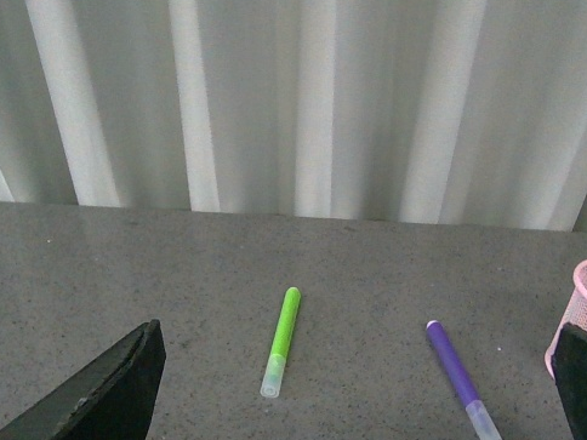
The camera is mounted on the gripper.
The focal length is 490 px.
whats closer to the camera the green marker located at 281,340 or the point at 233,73 green marker located at 281,340
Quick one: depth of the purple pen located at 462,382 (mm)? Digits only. 399
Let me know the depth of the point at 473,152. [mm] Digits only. 613
